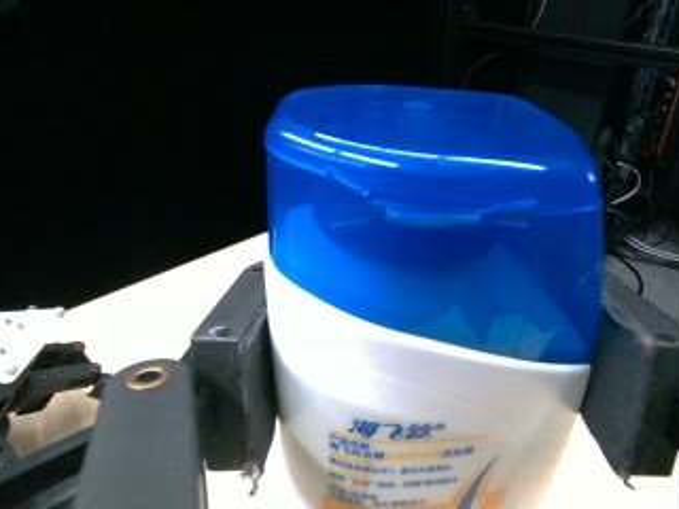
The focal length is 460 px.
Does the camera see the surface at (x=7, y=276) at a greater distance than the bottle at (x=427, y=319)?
Yes
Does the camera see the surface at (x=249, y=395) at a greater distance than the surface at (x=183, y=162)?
No
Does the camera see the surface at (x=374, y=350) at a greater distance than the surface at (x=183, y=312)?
No
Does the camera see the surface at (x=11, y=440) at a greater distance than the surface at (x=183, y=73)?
No
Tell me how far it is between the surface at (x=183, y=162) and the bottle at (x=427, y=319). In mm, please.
1001 mm
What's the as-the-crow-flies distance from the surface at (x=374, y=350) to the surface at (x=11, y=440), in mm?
429 mm
